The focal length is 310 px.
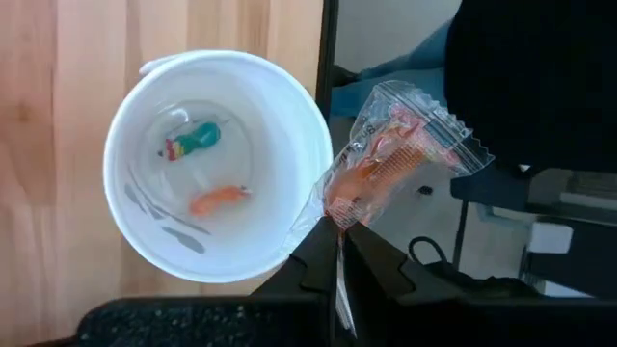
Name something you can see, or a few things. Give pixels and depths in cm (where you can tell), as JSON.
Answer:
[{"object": "clear orange-filled candy packet", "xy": [391, 153]}, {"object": "round white bowl", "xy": [135, 222], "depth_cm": 18.2}]

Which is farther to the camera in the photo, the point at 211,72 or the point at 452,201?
the point at 452,201

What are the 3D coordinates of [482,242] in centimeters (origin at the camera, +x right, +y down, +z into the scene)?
(115.5, 44.5, 209.3)

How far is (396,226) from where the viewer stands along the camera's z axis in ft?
5.343

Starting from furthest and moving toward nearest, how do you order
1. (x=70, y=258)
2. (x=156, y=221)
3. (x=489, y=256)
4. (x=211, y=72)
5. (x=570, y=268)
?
1. (x=489, y=256)
2. (x=570, y=268)
3. (x=70, y=258)
4. (x=156, y=221)
5. (x=211, y=72)

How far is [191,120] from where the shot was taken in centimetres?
28.0

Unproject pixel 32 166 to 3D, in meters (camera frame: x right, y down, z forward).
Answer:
(-0.209, -0.008, 0.232)

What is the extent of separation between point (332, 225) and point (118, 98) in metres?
0.241

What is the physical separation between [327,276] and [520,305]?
0.037 metres

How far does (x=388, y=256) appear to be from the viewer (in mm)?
75

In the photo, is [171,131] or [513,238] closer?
[171,131]

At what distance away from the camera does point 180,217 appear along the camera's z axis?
0.885 feet

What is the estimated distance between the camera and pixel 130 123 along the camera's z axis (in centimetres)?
16.6

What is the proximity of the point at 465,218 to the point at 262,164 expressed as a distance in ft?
6.376

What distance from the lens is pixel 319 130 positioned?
0.228 metres

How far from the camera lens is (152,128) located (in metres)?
0.265

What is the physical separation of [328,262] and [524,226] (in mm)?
1213

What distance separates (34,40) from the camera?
0.732 feet
